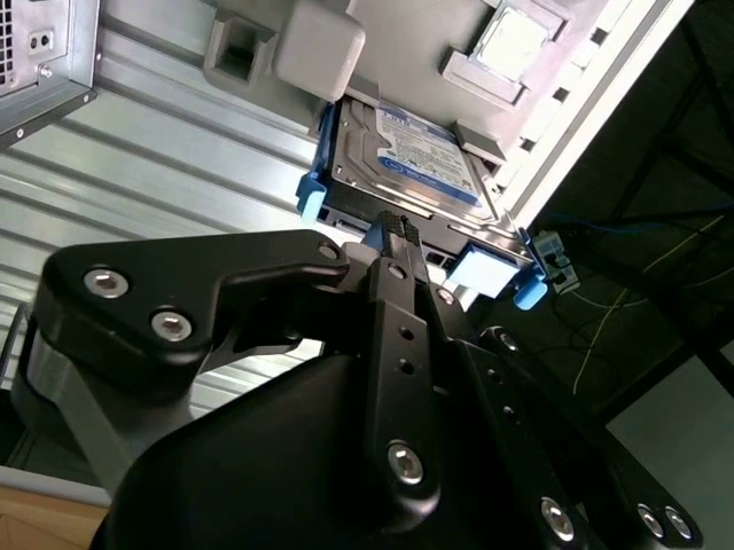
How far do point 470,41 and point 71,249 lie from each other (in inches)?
11.02

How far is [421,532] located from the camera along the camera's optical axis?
64 mm

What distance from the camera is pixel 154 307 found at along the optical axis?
72 mm

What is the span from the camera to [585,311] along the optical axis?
1484 mm

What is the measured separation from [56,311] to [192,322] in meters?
0.019

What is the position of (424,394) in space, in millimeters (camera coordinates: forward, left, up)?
(80, -10, -22)

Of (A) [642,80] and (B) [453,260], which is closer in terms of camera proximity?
(B) [453,260]

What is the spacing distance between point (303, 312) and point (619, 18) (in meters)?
0.303

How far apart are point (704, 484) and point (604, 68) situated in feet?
5.421

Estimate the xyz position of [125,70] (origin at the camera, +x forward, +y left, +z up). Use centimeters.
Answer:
(30.4, 16.2, 13.7)

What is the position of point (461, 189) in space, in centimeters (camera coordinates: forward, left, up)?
(23.3, -4.9, 4.3)

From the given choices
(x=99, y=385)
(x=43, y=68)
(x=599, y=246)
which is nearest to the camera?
(x=99, y=385)

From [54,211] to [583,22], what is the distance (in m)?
0.413

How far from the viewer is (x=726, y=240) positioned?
1.323m

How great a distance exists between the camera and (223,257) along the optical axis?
0.092 meters

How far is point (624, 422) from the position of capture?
172.4 cm

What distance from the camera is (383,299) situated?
10.4 centimetres

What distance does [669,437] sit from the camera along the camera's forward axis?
155.6cm

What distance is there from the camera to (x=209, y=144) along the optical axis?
33.4 cm

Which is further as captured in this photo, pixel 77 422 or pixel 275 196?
pixel 275 196

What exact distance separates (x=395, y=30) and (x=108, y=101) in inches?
8.05

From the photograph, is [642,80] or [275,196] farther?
[642,80]

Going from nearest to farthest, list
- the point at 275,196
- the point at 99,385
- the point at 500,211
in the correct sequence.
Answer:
the point at 99,385, the point at 500,211, the point at 275,196
